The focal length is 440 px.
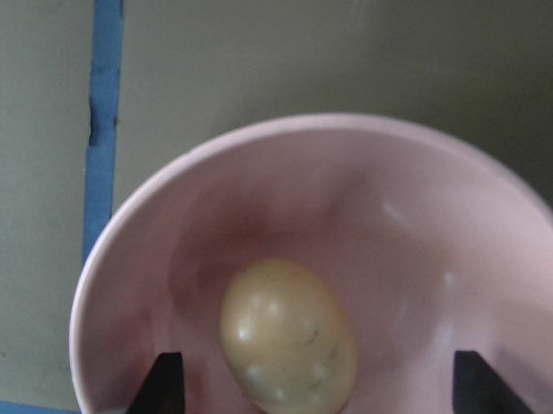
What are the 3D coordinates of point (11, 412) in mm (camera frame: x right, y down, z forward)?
(-114, 89, 193)

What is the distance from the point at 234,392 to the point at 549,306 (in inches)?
4.19

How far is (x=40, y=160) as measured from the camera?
0.16 meters

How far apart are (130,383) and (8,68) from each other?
0.373ft

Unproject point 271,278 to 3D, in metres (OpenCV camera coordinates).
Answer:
(-0.002, 0.022, 0.138)

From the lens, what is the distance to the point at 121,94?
0.500ft

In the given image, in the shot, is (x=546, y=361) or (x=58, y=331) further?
(x=58, y=331)

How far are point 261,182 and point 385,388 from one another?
0.302 feet

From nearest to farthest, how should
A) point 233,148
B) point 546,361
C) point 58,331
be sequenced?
point 233,148 < point 546,361 < point 58,331

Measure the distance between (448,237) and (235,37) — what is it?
0.308ft

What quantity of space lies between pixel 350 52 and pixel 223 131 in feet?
0.17

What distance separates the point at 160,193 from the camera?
0.11 m

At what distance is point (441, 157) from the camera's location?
101mm

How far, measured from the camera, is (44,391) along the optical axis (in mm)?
189

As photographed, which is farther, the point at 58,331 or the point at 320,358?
the point at 58,331

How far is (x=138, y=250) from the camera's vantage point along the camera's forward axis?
121 mm

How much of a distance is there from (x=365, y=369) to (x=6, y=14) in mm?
178

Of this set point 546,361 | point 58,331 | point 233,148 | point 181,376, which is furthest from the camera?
point 58,331

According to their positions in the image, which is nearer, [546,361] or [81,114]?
[546,361]

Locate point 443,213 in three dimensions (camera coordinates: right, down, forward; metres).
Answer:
(0.049, 0.002, 0.129)

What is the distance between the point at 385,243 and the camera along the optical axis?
0.15 meters

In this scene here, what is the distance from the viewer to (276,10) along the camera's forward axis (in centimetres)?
14.2

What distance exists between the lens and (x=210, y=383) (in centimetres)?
15.8
